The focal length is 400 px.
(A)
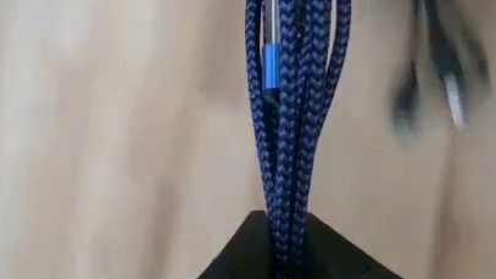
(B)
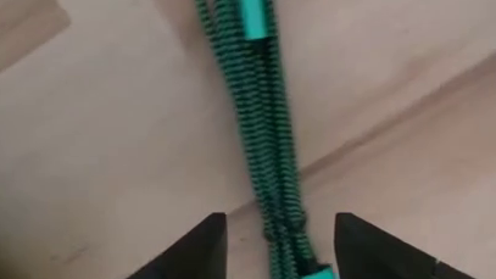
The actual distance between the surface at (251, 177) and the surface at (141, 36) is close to 67 mm.
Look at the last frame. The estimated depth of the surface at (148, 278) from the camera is 66 mm.
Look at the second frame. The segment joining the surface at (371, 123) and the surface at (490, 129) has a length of 55 mm.
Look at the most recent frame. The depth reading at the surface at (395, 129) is 167 mm.
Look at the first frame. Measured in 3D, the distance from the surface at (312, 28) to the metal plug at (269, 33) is 10 mm.
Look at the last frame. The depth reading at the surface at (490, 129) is 172 mm.
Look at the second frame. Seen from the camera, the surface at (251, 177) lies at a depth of 151 mm.
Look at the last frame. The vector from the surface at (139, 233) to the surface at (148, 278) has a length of 101 mm.
